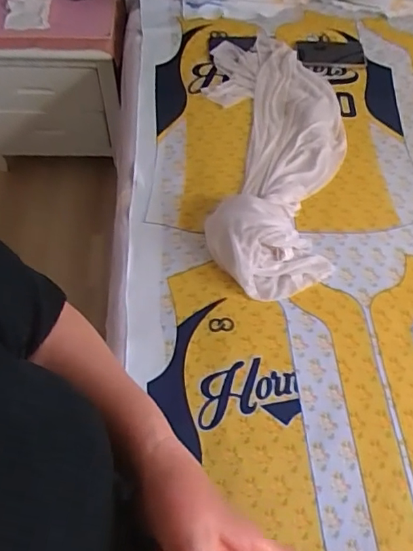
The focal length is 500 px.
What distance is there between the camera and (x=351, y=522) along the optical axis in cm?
72.2

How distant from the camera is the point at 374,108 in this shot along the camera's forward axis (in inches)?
44.31

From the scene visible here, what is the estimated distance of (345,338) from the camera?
0.854 m

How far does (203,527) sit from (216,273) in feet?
2.130

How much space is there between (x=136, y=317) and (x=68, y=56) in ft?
2.703

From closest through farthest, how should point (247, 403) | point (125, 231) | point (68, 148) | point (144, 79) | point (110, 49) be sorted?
point (247, 403) < point (125, 231) < point (144, 79) < point (110, 49) < point (68, 148)

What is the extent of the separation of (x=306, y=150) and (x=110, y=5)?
0.742 metres

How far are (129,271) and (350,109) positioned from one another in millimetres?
611

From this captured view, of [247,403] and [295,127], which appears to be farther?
[295,127]

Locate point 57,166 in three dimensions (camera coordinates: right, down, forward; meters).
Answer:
(-0.512, -0.375, 1.708)

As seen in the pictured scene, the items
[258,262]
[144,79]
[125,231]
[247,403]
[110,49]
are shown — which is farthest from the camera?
[110,49]

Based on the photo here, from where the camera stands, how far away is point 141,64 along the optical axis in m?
1.185

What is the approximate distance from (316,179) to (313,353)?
1.201ft

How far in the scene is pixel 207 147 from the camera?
1.082 metres

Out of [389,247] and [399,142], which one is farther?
[399,142]

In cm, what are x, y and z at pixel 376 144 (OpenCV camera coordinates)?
(36.5, -28.0, 107.1)

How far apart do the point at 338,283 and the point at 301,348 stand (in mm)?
145

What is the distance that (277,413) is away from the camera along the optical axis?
0.784 meters

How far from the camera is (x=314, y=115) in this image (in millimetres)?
1065

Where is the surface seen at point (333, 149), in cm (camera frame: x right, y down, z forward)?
(26.4, -26.2, 103.8)

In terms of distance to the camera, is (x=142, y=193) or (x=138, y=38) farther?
(x=138, y=38)

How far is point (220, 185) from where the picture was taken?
100.7cm

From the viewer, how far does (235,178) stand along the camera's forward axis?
1019mm
